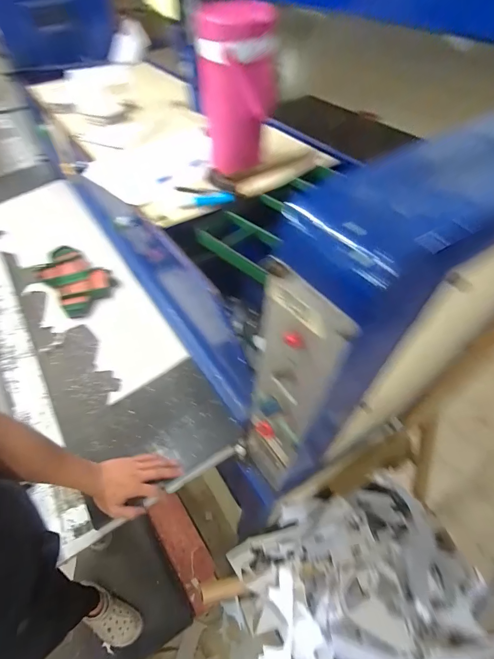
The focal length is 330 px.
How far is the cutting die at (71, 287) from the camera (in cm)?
100.4
